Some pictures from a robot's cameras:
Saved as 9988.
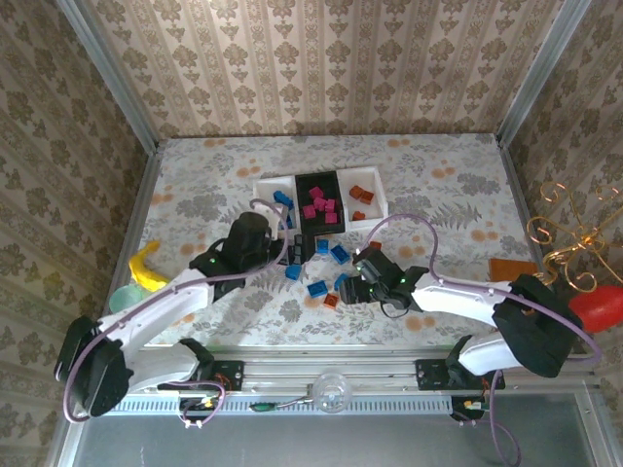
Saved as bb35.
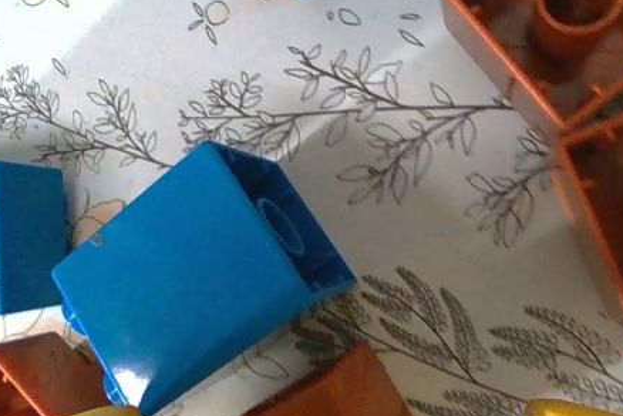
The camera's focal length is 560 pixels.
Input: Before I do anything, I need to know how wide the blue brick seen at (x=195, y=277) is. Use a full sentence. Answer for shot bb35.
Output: From the image, the width of the blue brick seen at (x=195, y=277) is estimated at 0.031 meters.
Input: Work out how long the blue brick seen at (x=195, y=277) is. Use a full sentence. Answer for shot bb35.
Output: The longest measurement of the blue brick seen at (x=195, y=277) is around 0.046 meters.
